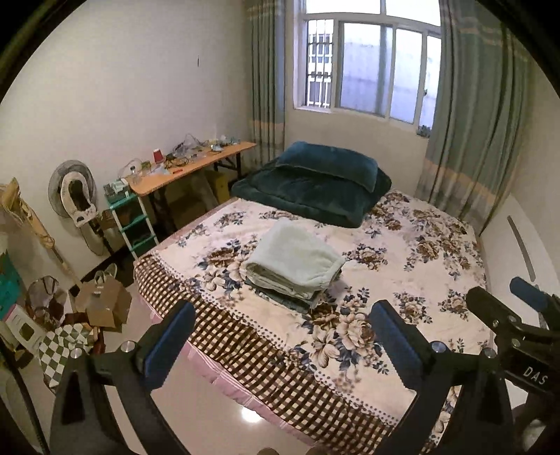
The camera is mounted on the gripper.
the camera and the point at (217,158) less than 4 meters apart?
yes

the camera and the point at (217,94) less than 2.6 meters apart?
yes

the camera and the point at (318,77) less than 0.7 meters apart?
no

